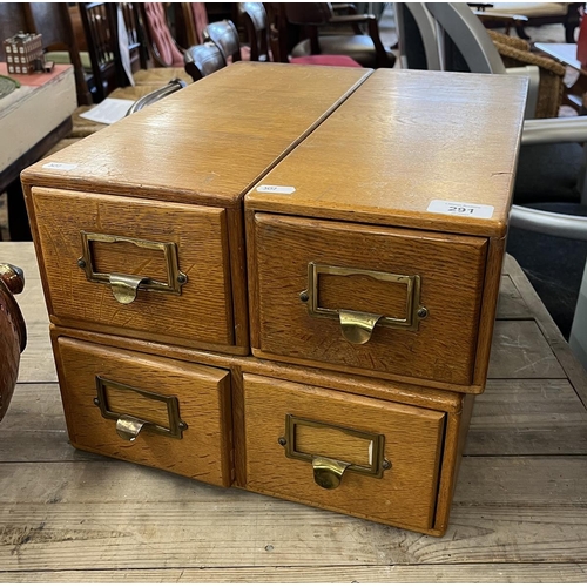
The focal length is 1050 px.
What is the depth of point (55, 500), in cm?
95.0
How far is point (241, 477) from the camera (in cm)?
96.1
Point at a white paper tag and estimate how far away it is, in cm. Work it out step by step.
Position in the image: (460, 209)
Opposite edges: (429, 206), (492, 213)
Size in the image = sqrt((492 - 429)**2 + (213 - 206)**2) = 63 px
Physical size ~ 4.9 cm
Depth = focal length * physical size / size in the image = 1050 * 4.9 / 63 = 81.7 cm
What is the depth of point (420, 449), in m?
0.878
